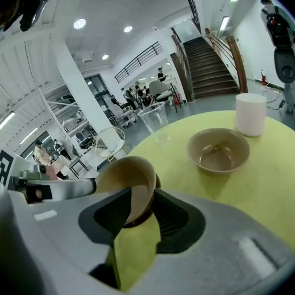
For this image, determine the depth of the spot at pixel column 186, row 95. Roughly is fine.
1.9 m.
The spot at pixel column 144, row 136 or the spot at pixel column 111, row 175: which one is farther away from the camera?
The spot at pixel column 144, row 136.
Tell me the distance from the camera to the spot at pixel column 102, row 115. Roughly is fine.
1.3 m.
In this photo, does the spot at pixel column 104, row 83 lie less than 3 m from the point the shot was taken from? (yes/no)
No.
Is the separation between the spot at pixel column 66, row 98 and the camera under 2 m? (yes/no)
Yes.
Taking depth into account, what's the distance between the spot at pixel column 111, row 175 and the spot at pixel column 104, row 83? Roughly is fine.
7.9 m.
